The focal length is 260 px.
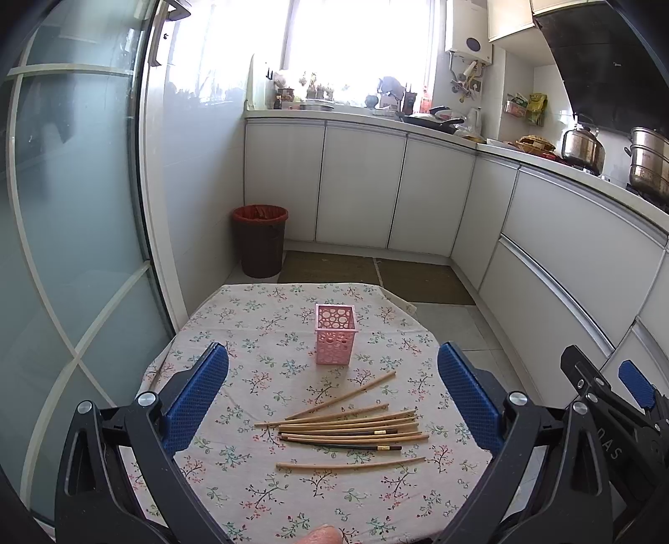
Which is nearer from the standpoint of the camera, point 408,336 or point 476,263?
point 408,336

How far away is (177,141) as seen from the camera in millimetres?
574

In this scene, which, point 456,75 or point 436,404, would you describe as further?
point 456,75

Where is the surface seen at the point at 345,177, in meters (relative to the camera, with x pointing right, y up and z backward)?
(0.058, 0.480, -1.226)

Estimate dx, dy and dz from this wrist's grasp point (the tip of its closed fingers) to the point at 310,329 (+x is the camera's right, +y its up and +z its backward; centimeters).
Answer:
(-5.4, -9.4, -45.4)

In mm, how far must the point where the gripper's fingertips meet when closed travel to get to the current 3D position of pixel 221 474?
348

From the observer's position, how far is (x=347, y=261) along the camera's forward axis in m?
1.426

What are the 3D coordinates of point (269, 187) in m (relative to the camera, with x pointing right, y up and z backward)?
(-0.332, 0.445, -1.253)

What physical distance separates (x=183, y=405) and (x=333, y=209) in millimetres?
1307

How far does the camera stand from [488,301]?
3.363 ft

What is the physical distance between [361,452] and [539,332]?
754 mm

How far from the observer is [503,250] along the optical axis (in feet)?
3.078

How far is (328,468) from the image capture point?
1.028ft

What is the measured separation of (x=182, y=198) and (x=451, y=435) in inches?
36.25

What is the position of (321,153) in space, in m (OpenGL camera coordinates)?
(-0.061, 0.584, -1.165)

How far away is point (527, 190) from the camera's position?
0.764m

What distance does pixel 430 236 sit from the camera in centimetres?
139.5

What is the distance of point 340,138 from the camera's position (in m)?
1.123

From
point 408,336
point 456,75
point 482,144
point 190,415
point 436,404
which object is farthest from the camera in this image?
point 456,75

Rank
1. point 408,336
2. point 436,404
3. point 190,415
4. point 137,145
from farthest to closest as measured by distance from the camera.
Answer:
point 408,336 > point 436,404 > point 137,145 > point 190,415

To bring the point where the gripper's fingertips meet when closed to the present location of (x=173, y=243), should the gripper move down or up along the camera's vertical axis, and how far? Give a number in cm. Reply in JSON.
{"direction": "up", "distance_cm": 12.4}

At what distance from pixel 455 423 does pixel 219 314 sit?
22.75 inches

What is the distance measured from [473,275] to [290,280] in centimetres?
92.2

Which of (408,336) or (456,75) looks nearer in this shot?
(408,336)

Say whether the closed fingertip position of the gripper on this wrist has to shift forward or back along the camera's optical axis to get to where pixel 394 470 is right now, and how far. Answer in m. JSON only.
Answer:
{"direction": "forward", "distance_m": 0.180}

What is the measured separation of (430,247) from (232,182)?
112.9cm

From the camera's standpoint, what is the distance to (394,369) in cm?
50.3
